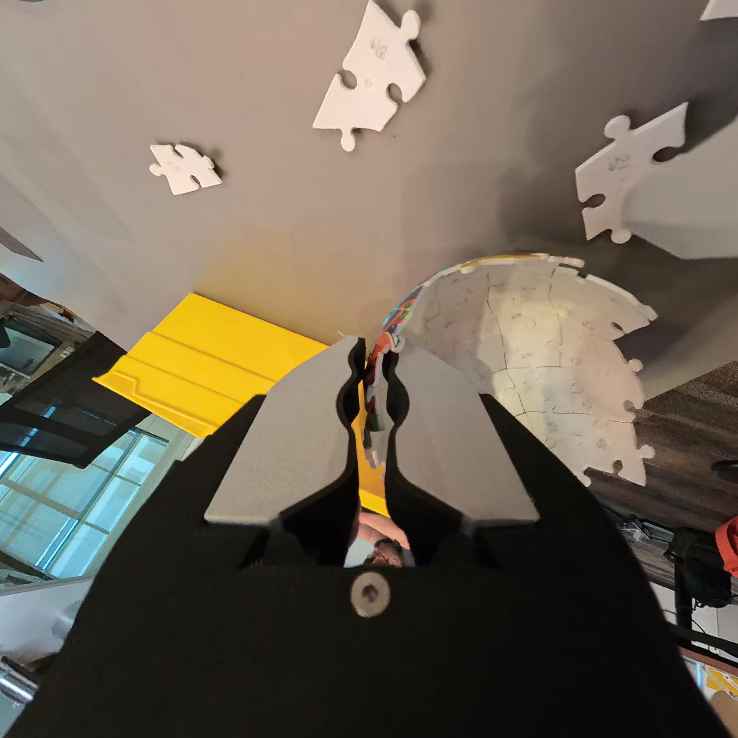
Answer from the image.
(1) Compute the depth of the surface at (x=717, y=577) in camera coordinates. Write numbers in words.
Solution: Two thousand one hundred sixteen millimetres.
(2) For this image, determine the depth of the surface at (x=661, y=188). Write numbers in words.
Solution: Eighty-two millimetres.
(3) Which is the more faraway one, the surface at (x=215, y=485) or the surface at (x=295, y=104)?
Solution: The surface at (x=295, y=104).
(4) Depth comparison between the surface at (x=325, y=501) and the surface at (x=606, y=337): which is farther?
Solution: The surface at (x=606, y=337).
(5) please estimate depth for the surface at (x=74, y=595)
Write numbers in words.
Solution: Three thousand six hundred ninety millimetres.
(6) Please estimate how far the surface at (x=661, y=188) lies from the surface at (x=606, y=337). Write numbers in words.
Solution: Seventy-five millimetres.
